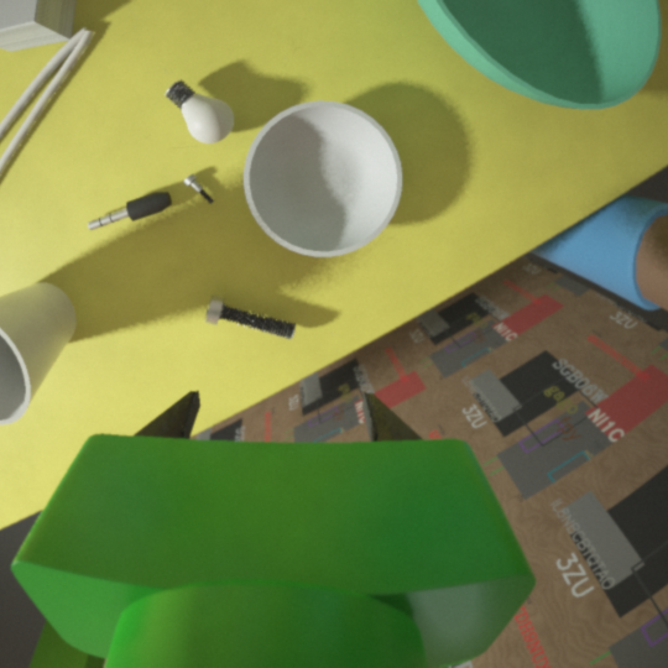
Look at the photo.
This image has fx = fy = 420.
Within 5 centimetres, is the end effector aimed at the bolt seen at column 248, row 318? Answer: Yes.
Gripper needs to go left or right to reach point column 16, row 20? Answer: Left.
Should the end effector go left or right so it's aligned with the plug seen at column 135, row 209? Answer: Left.
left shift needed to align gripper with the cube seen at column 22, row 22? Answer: Yes.
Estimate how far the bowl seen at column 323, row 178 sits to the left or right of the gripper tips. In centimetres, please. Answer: Right by 2.2 centimetres.
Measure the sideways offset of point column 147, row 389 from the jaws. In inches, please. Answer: Left by 4.0 inches.
